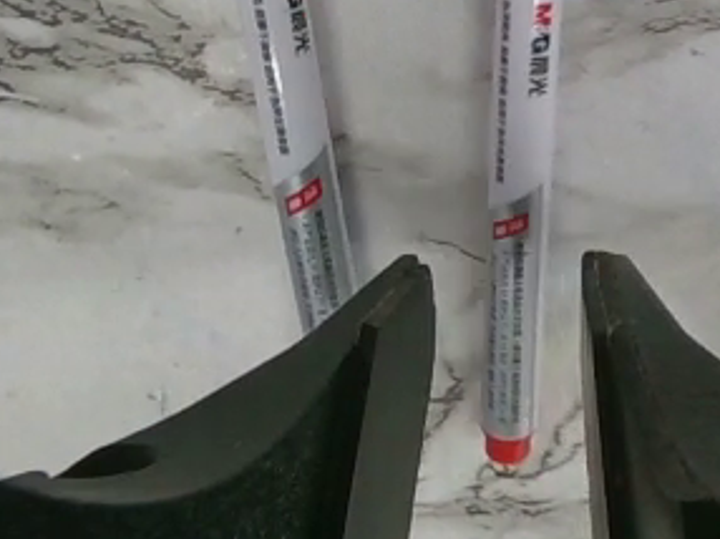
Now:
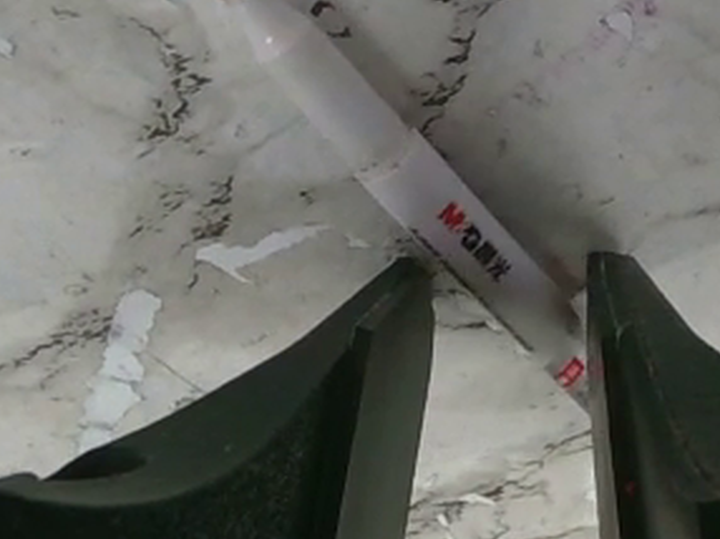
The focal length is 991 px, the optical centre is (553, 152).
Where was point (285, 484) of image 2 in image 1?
on the gripper
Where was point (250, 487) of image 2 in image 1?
on the gripper
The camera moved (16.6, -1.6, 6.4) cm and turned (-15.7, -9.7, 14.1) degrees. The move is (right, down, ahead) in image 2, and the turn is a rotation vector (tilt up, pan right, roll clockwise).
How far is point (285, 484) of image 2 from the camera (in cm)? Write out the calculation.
Match in image 1: it moves with the camera, so can't triangulate
Estimated depth ≈ 7.0 cm
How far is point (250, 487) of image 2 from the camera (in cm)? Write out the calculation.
Match in image 1: it moves with the camera, so can't triangulate
Estimated depth ≈ 6.6 cm
